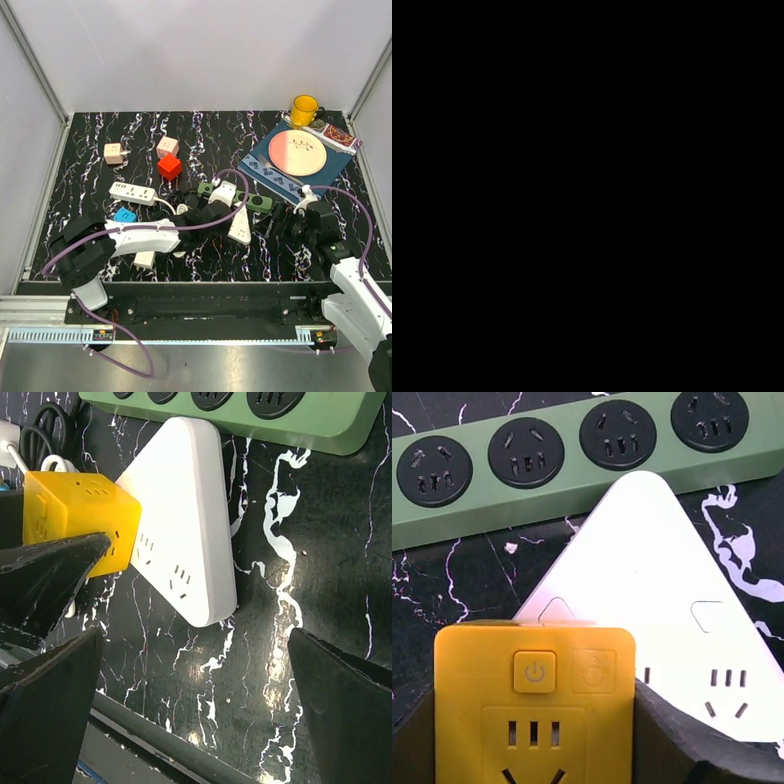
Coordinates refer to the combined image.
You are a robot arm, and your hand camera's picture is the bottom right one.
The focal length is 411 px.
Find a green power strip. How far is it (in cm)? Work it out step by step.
Location: (553, 459)
Edge pixels: (546, 408), (567, 515)
Span in pixels = sqrt((567 - 546)^2 + (515 - 408)^2) = 109 px
Real span ≈ 5.1 cm
Depth = focal length * real span / span in pixels = 411 * 5.1 / 109 = 19.2 cm
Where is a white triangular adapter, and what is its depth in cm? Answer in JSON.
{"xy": [668, 638], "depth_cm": 17.4}
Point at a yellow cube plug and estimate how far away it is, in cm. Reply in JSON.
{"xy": [534, 722], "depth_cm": 11.8}
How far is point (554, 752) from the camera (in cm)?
11.8
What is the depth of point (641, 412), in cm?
19.5
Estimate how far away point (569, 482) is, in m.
0.194
